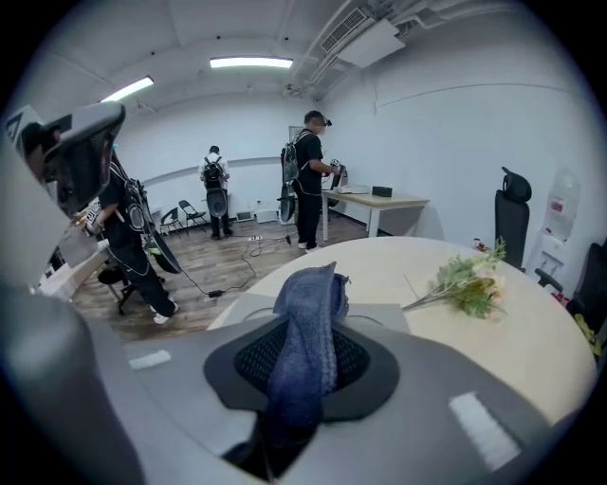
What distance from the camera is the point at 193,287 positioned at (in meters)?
1.369

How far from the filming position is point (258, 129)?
2841mm

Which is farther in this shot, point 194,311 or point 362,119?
point 362,119

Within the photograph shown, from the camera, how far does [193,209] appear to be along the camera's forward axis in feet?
9.903

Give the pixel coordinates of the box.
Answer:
[377, 315]

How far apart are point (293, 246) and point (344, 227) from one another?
1275mm

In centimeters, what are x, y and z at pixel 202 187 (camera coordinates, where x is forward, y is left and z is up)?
(297.3, 246.3, 138.0)

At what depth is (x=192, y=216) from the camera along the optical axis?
2.767 metres

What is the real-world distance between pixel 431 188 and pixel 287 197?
1837mm

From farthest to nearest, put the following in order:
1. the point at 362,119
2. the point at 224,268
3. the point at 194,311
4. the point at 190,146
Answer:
the point at 190,146, the point at 362,119, the point at 224,268, the point at 194,311

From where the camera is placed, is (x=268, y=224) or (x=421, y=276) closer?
(x=421, y=276)

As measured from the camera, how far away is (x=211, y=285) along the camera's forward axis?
4.696 ft

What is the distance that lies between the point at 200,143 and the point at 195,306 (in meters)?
3.513

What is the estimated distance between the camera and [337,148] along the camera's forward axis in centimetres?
300.6

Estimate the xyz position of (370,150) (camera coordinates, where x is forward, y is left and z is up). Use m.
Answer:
(2.179, -1.227, 1.683)

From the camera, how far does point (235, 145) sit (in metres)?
2.854

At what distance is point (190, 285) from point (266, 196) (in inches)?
118.36

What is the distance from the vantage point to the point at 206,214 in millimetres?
3266

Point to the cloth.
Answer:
(311, 294)
